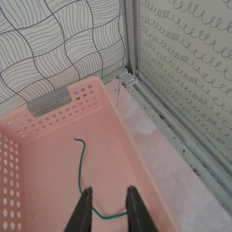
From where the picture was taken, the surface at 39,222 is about 10.6 inches away.
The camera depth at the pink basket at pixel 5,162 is 10.8 inches.
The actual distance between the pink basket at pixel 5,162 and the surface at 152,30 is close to 14.2 inches.
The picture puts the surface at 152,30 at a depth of 13.5 inches.
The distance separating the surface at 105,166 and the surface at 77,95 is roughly 5.3 inches.
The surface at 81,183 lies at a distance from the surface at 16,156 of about 5.3 inches.
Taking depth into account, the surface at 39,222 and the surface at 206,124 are 13.3 inches apart.
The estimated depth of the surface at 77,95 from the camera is 12.6 inches.
